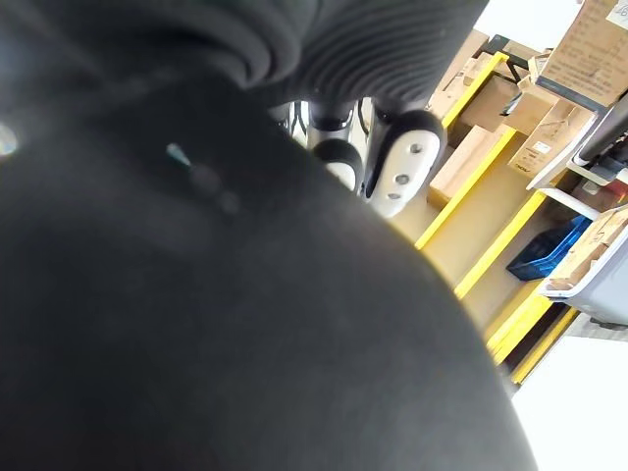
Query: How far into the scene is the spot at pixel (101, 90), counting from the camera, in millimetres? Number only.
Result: 35
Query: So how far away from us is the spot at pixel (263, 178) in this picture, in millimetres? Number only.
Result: 44
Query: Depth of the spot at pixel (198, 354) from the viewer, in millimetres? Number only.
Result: 33
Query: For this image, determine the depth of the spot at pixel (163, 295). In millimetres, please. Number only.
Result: 36
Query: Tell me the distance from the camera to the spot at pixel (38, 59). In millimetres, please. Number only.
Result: 33
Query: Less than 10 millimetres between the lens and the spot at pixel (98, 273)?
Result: No
